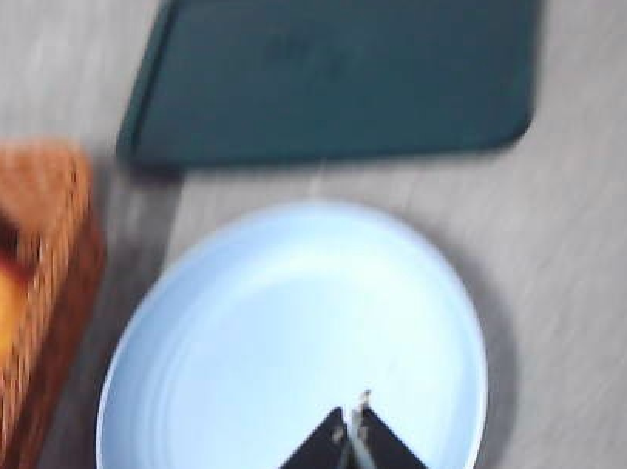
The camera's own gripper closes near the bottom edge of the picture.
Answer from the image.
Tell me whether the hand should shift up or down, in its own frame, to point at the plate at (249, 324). down
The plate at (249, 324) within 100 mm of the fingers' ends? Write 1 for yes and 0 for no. 0
